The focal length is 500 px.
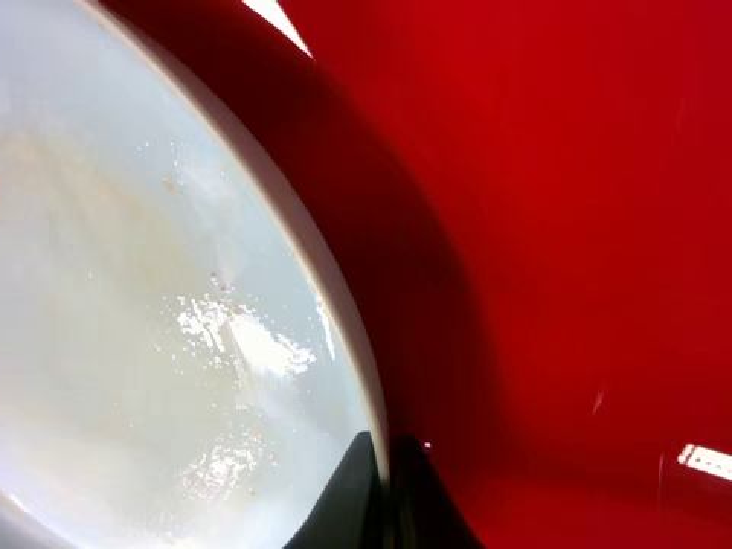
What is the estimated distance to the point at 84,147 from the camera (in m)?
0.10

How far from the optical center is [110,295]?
0.12 meters

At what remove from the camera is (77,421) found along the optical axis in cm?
14.0

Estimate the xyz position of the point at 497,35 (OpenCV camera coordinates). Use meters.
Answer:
(0.019, -0.035, 0.070)

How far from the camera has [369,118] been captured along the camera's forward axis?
0.08 m

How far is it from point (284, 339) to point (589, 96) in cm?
7.2

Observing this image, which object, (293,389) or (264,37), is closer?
(264,37)

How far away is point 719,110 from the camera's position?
0.06 metres

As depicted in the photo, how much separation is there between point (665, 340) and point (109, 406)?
0.429 ft

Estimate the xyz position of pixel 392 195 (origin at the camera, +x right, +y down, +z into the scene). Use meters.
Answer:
(0.005, -0.013, 0.085)

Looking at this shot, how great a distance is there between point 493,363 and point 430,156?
0.04m

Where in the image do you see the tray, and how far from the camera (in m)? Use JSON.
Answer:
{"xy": [635, 229], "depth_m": 0.074}

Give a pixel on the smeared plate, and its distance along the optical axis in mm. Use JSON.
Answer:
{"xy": [131, 305], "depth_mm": 117}

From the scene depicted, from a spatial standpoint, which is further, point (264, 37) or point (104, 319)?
point (104, 319)

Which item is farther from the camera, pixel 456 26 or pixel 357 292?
pixel 357 292

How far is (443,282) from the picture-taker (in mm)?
87

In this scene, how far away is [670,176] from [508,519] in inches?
2.96

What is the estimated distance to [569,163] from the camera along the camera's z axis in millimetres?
74

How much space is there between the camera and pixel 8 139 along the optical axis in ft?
0.36
